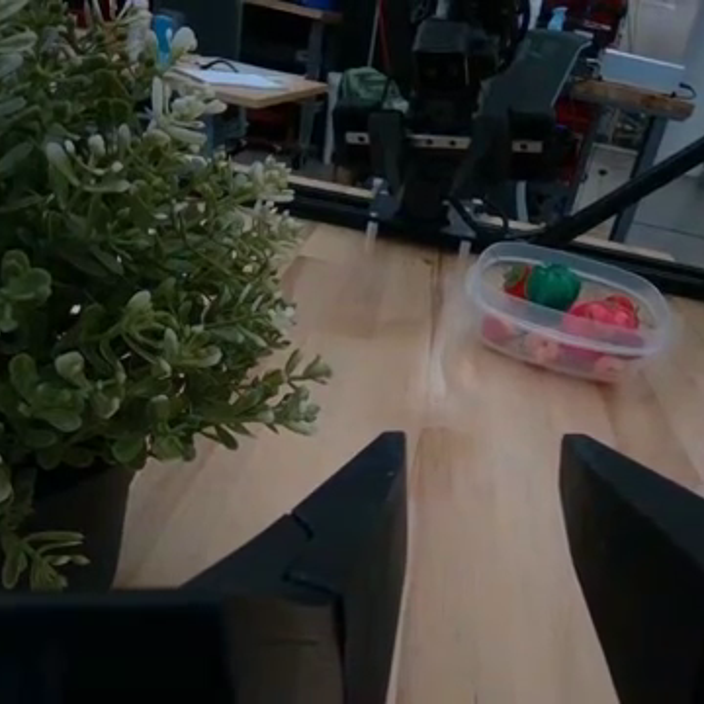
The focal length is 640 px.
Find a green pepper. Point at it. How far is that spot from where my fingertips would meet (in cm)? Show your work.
Where the fingertips would meet: at (485, 468), depth ≈ 11.0 cm
Green pepper: at (554, 284), depth ≈ 55.5 cm
Forward = object depth - fingertip depth = 55.5 - 11.0 = 44.5 cm
Right of the fingertips ≈ 10.2 cm
Down from the fingertips ≈ -8.3 cm
Total distance = √(forward² + right² + down²) = √(44.5² + 10.2² + (-8.3)²) = 46.4 cm
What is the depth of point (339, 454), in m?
0.361
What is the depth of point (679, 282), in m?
0.766
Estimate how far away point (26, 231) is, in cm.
15.0
